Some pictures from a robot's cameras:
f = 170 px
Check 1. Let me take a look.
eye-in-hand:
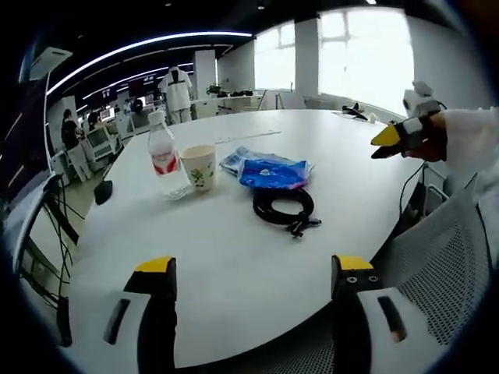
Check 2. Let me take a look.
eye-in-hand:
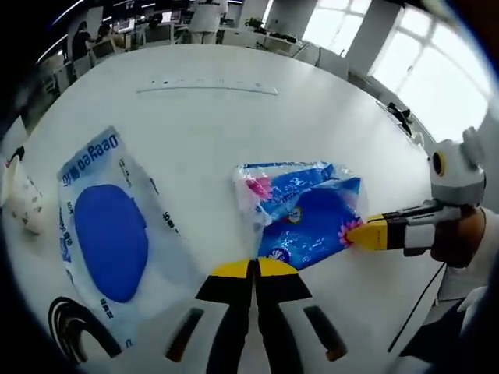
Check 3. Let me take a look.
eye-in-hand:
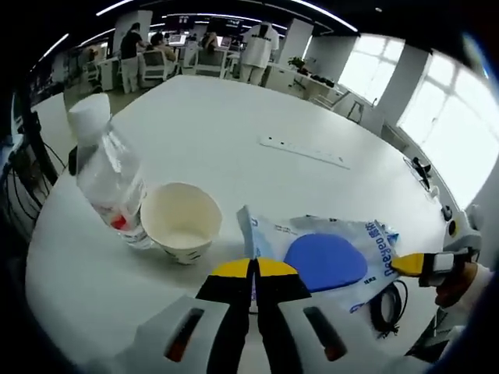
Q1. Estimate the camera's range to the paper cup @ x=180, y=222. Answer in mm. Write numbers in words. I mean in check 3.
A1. One hundred eighty millimetres

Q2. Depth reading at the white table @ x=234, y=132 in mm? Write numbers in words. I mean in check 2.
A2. Two hundred millimetres

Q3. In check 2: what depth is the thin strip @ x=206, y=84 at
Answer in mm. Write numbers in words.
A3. Two hundred sixty-six millimetres

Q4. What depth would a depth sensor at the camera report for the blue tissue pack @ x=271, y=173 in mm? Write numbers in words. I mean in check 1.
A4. Three hundred thirty millimetres

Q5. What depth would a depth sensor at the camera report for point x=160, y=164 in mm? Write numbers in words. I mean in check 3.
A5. Two hundred sixty-one millimetres

